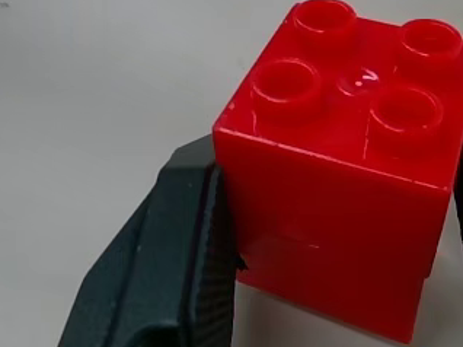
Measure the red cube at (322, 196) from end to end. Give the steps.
True size ≈ 5.0 cm
Edges: (295, 300), (370, 20)
Apparent size = √((370 − 295)² + (300 − 20)²) = 290 px
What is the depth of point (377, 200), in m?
0.076
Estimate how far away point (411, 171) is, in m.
0.074
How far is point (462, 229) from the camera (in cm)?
9.4
